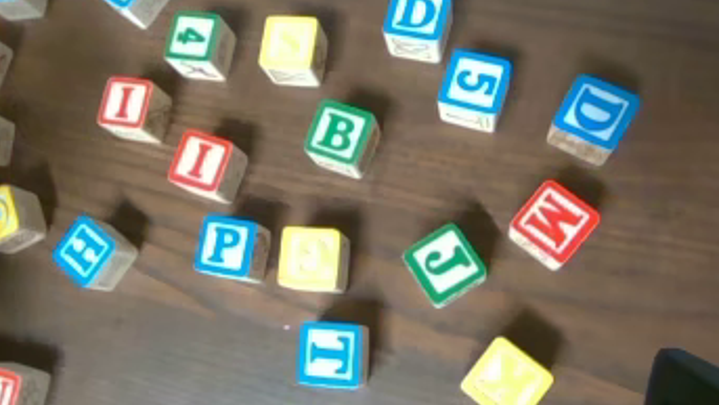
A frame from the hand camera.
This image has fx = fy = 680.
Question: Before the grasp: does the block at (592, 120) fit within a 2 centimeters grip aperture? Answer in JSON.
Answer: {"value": false}

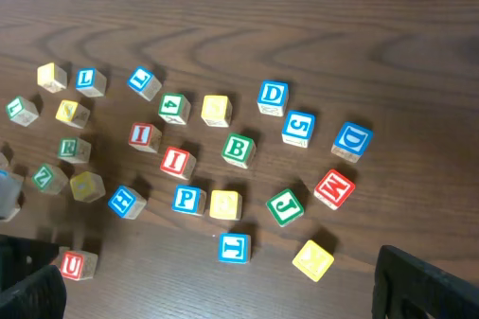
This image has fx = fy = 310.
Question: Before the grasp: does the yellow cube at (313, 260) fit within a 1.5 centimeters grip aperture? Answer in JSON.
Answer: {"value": false}

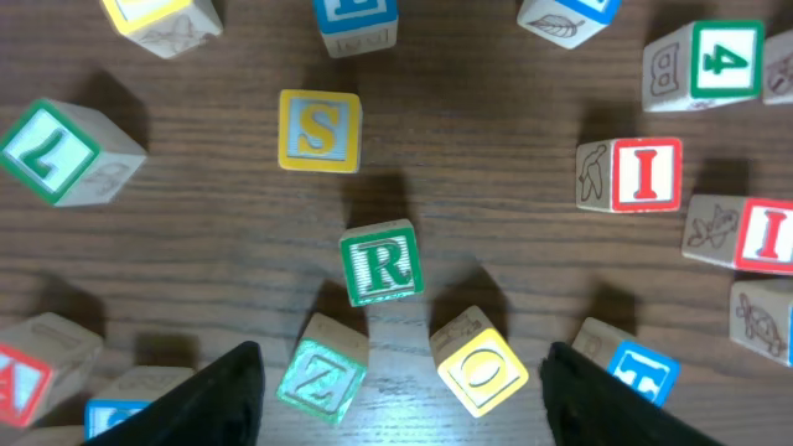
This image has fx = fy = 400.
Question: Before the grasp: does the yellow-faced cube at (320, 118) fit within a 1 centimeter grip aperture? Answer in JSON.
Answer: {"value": false}

